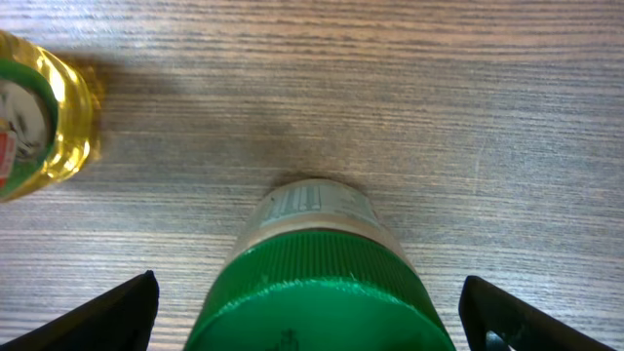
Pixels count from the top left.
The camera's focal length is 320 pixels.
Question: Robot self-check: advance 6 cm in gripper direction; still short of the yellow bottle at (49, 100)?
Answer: No.

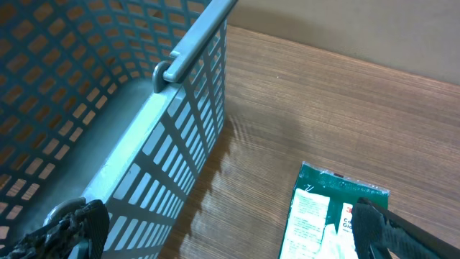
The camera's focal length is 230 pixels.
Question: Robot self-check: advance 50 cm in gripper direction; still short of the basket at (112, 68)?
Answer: No.

